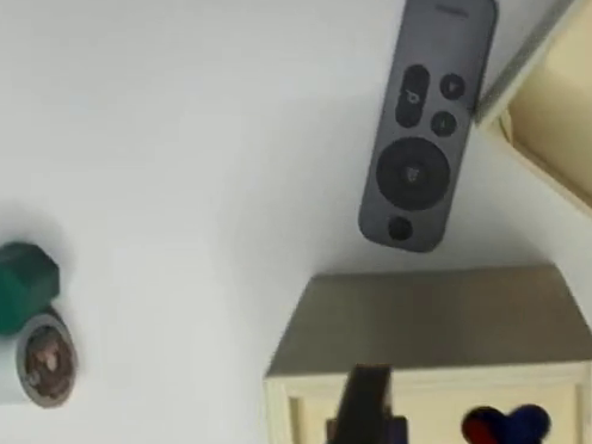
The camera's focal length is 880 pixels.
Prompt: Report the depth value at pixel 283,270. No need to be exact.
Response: 19 in

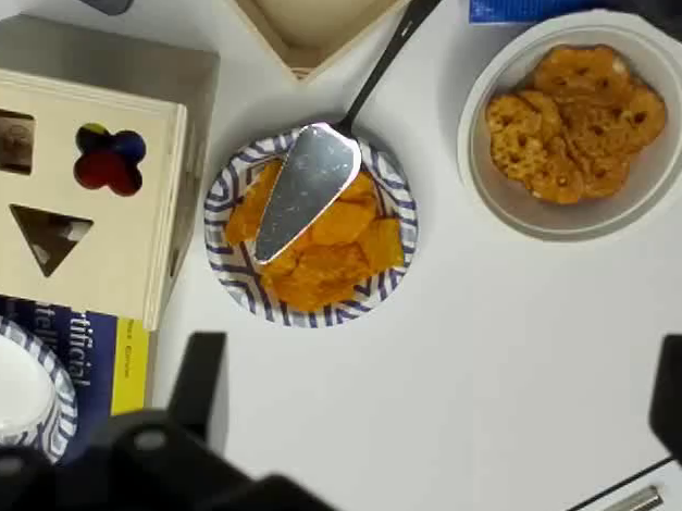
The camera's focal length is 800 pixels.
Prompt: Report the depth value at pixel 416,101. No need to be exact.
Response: 22 in

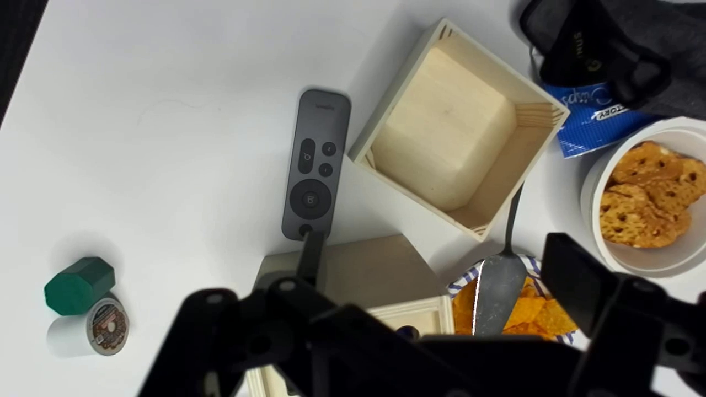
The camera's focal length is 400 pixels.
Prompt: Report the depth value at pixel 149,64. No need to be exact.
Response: 14 in

